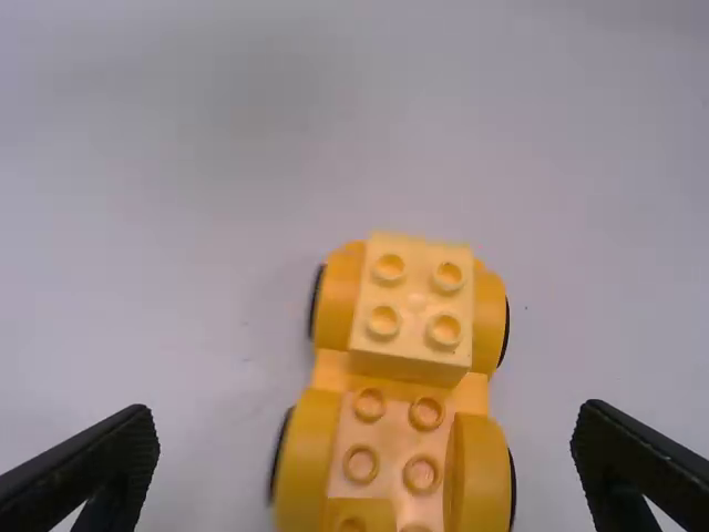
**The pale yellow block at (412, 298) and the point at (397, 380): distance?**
about 1.0 inches

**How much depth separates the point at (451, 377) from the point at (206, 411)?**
about 0.8 inches

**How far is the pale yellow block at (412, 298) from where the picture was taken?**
about 4.6 inches

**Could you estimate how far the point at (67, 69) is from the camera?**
about 8.8 inches

